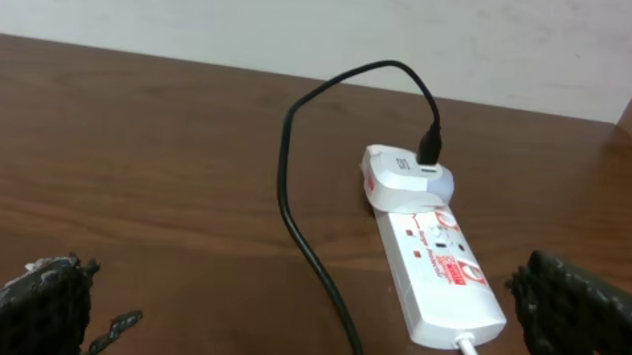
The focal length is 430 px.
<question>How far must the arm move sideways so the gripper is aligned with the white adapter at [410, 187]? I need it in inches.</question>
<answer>3.5in right.</answer>
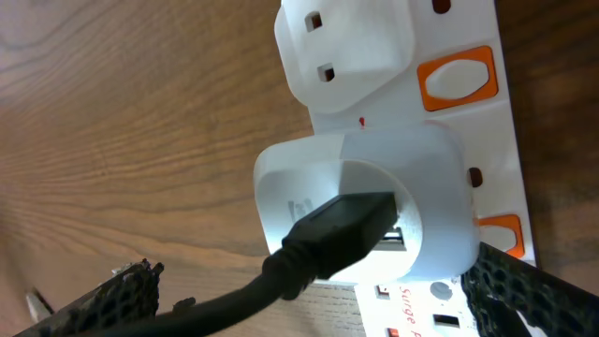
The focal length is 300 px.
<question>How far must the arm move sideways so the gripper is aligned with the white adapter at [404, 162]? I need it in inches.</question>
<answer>1.1in right.</answer>
